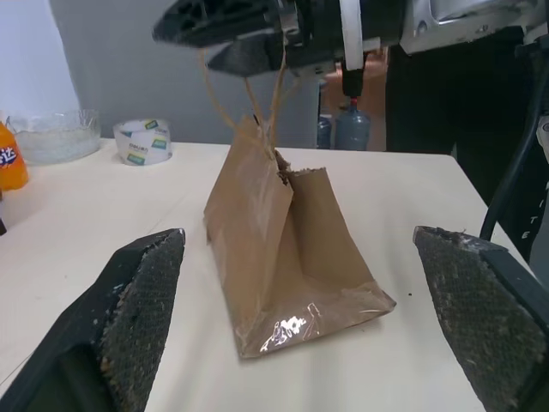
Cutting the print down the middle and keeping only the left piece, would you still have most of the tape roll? Yes.
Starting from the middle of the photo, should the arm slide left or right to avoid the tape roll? Right.
